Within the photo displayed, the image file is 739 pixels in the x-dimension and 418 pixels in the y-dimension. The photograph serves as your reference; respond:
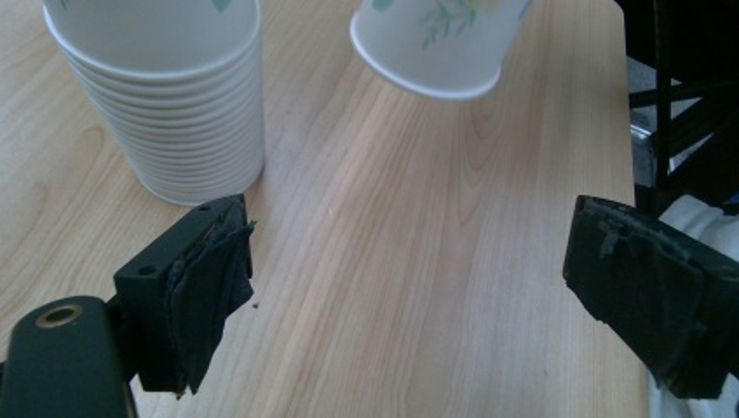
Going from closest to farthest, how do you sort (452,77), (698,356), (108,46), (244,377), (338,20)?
1. (698,356)
2. (108,46)
3. (452,77)
4. (244,377)
5. (338,20)

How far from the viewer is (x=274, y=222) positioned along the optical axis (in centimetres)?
21.3

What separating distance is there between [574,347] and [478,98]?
187mm

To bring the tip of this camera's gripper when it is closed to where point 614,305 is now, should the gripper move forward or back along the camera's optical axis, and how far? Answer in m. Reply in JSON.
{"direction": "back", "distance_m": 0.036}

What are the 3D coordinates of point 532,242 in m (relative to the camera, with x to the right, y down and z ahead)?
(0.105, 0.022, 0.244)

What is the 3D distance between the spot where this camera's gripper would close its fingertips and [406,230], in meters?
0.12

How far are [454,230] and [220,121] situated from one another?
0.15 meters

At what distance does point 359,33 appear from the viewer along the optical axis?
158mm

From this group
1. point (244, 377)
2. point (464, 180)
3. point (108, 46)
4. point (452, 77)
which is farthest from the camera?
point (464, 180)

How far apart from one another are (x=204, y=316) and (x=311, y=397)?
121mm

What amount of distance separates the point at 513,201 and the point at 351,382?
157 millimetres

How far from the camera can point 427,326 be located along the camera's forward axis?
0.20 metres

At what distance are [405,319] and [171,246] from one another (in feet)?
0.50

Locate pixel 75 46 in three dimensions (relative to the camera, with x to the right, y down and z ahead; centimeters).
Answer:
(-9.5, -5.3, 12.2)

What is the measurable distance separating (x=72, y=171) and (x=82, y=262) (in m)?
0.05

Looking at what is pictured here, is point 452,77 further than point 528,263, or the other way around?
point 528,263

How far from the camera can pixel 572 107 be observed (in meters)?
0.32

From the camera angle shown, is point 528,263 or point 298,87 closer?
point 528,263

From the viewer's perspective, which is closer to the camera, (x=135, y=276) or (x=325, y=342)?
(x=135, y=276)

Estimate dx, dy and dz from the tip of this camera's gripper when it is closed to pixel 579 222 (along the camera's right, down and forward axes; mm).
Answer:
(38, -5, -29)

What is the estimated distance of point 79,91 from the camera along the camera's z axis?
0.737 feet

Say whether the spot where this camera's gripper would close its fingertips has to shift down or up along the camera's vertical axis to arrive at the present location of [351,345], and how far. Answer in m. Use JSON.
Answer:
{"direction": "down", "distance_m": 0.062}

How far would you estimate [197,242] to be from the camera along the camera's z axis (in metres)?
0.07

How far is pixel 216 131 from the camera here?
6.39 inches

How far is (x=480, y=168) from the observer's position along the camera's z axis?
0.866 ft

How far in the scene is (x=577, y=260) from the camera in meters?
0.09

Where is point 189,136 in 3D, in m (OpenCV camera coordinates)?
(-0.075, -0.030, 0.157)
